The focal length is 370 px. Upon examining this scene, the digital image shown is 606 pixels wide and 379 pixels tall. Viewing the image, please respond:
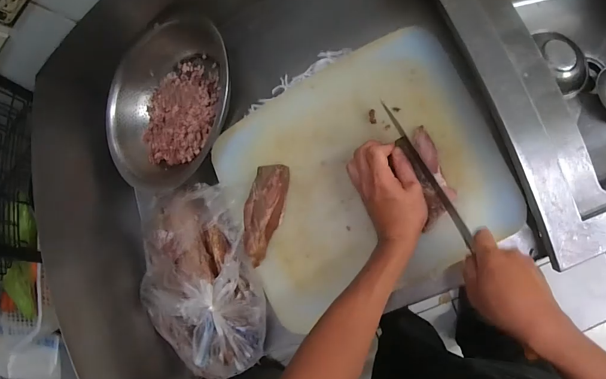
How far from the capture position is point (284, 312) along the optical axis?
0.52m

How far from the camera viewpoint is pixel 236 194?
56.9 cm

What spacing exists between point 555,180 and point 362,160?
0.23m

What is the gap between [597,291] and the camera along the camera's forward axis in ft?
3.07

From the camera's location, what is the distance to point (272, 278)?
53.7cm

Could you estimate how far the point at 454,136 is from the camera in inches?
18.30

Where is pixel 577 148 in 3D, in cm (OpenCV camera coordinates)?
(33.1, -6.7, 36.2)

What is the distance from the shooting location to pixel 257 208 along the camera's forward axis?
511 mm

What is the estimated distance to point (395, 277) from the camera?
15.52 inches

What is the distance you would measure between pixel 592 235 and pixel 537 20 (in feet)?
1.98

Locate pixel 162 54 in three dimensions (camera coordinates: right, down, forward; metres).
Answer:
(-0.277, -0.254, 0.622)

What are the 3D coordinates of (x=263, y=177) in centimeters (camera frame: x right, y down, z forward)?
(-5.4, -1.7, 50.8)

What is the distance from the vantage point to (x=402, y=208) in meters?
0.41

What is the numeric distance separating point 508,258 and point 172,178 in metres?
0.51

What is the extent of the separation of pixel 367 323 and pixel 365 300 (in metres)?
0.03

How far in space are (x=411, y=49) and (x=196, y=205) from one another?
15.42 inches

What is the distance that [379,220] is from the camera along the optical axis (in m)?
0.43
